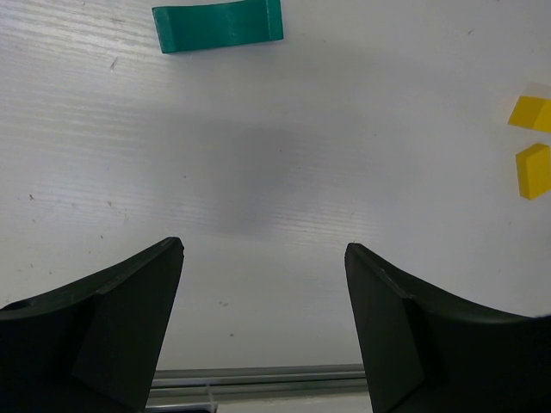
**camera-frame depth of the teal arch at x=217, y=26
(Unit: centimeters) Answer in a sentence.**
From the viewpoint of this photo, the teal arch at x=217, y=26 is 20.3 centimeters away.

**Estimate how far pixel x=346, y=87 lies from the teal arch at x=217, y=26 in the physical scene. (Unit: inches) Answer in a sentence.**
A straight line from the teal arch at x=217, y=26 to pixel x=346, y=87 would be 4.1 inches long.

